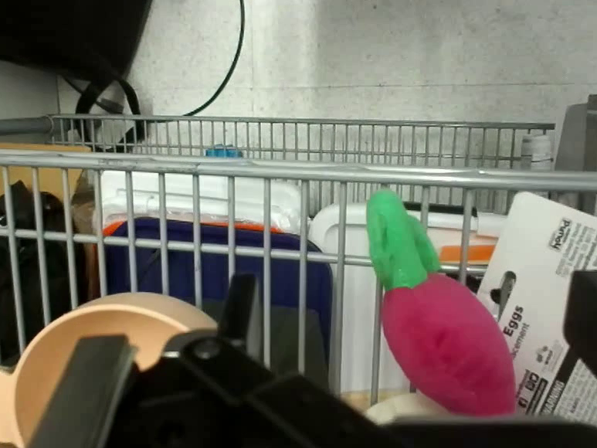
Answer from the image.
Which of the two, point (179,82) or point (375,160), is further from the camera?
Point (179,82)
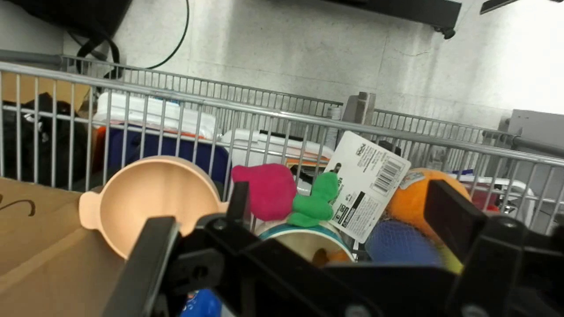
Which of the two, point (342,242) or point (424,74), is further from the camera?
Point (424,74)
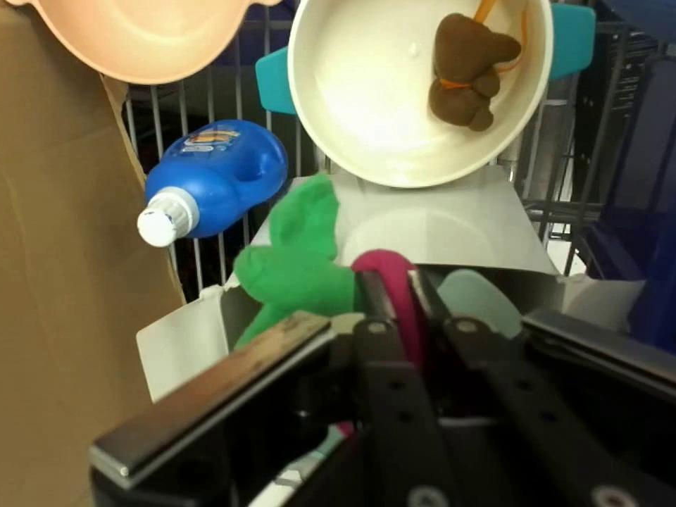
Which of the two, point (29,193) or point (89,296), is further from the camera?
Point (89,296)
